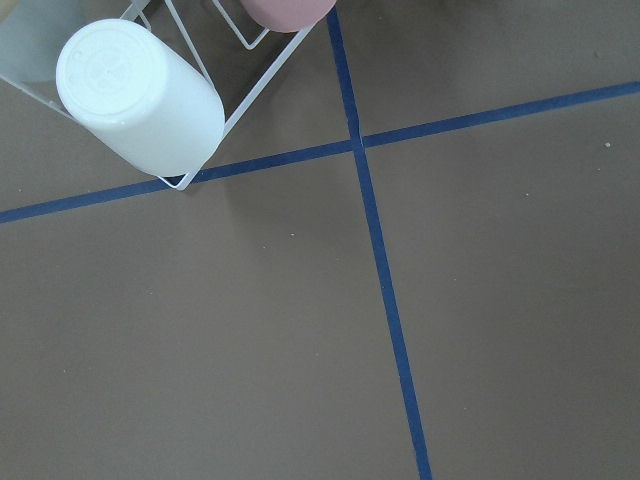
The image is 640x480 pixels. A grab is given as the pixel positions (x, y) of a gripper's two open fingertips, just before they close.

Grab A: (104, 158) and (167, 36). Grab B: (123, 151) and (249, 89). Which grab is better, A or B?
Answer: A

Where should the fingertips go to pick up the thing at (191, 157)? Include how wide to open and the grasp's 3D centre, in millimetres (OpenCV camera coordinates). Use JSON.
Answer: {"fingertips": [[95, 159], [191, 41]], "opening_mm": 83, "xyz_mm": [-98, -78, 256]}

